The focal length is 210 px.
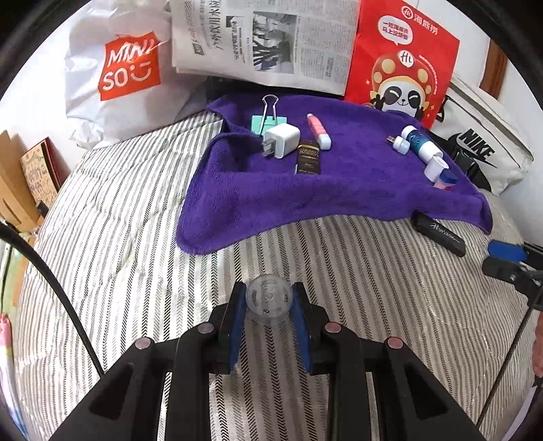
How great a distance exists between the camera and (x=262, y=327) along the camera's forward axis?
0.12 m

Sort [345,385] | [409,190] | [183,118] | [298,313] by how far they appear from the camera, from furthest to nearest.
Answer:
[183,118] → [409,190] → [298,313] → [345,385]

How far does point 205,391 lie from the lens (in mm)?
49

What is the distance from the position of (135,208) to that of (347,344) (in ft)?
0.62

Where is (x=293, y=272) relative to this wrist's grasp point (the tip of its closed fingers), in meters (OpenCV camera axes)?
(0.017, -0.010, 0.006)

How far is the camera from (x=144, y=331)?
10.5cm

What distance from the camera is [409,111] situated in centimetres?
27.2

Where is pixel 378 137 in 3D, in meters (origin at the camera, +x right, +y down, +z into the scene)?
(0.170, -0.151, 0.264)

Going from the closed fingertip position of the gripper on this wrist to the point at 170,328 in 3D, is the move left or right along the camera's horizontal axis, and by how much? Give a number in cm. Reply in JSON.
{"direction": "left", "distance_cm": 5.9}

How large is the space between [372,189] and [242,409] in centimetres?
17.1

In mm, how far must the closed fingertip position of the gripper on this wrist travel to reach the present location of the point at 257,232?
43

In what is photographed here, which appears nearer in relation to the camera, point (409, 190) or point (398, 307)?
point (398, 307)

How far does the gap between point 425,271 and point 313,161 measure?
0.14m

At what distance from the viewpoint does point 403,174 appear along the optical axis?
0.21 metres

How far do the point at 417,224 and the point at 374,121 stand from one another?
214mm

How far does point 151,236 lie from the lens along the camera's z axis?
14.6cm

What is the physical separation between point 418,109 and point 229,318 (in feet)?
1.48

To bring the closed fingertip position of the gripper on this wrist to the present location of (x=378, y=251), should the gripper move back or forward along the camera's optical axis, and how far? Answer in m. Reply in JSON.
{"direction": "forward", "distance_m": 0.019}

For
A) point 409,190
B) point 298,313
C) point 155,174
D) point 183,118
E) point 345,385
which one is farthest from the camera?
point 183,118

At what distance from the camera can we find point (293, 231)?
0.16m

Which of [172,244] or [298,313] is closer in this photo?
[298,313]

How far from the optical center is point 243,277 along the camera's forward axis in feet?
0.43

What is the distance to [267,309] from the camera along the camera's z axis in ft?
0.38

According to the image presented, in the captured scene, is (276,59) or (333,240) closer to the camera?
(333,240)

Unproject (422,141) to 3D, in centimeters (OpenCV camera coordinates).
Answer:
(23.3, -14.2, 22.8)

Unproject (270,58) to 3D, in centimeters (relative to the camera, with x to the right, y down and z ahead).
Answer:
(0.4, -23.6, 20.5)
